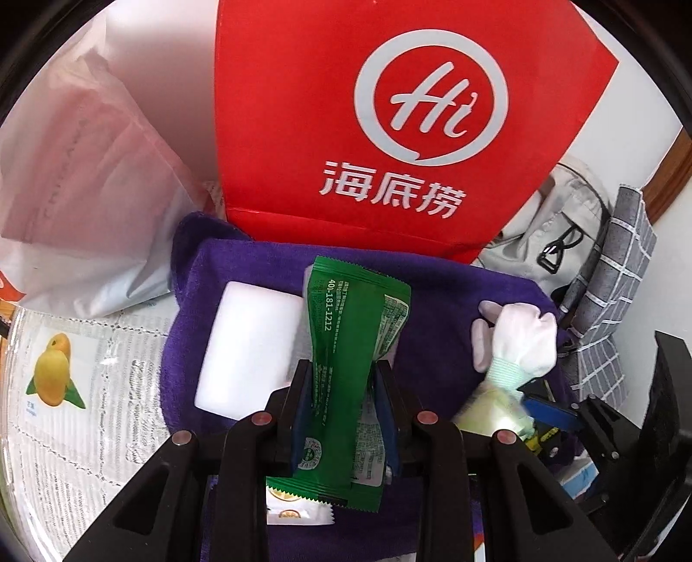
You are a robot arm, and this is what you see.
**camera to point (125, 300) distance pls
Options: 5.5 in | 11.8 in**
5.5 in

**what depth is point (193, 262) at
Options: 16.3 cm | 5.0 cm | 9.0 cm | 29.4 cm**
16.3 cm

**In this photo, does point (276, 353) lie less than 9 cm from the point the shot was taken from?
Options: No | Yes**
No

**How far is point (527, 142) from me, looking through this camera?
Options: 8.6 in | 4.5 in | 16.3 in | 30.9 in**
4.5 in

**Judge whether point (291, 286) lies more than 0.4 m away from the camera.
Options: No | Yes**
No

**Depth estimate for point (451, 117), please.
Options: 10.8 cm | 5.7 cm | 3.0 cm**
10.8 cm

